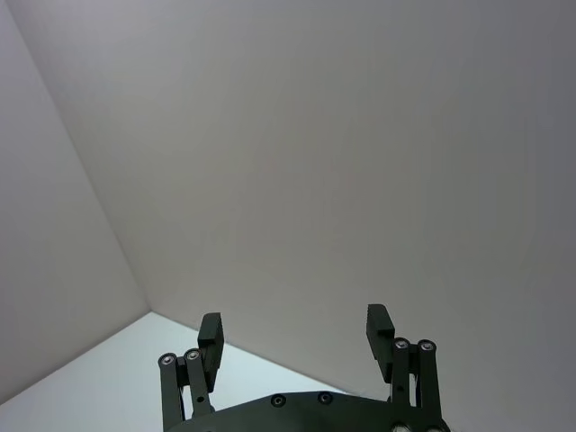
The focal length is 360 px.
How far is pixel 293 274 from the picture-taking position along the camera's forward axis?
1.420 ft

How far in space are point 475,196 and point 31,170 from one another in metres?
0.79

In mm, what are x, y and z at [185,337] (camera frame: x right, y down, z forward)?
(-201, 244, 712)

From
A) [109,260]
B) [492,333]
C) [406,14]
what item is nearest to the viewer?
[406,14]

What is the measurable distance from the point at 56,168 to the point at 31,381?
442mm

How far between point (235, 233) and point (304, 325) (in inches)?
6.02

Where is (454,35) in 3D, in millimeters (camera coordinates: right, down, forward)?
(103, -110, 214)

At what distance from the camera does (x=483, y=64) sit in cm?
21.1

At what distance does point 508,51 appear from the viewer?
200 millimetres

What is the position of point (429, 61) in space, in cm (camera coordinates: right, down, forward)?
(9.4, -10.1, 23.0)

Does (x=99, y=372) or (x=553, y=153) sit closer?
(x=553, y=153)

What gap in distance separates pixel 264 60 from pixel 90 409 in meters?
0.64

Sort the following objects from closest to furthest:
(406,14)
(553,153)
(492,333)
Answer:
(553,153), (406,14), (492,333)

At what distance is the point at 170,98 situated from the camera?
1.482ft

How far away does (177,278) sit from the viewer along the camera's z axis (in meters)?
0.69

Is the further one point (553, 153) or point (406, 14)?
point (406, 14)

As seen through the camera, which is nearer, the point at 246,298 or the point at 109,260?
the point at 246,298

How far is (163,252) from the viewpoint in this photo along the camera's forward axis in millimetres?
680

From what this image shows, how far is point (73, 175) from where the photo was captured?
757 mm

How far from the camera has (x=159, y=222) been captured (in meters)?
0.63

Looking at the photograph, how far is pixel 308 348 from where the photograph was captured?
483mm

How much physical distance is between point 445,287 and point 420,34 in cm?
19.6

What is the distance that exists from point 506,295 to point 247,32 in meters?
0.31
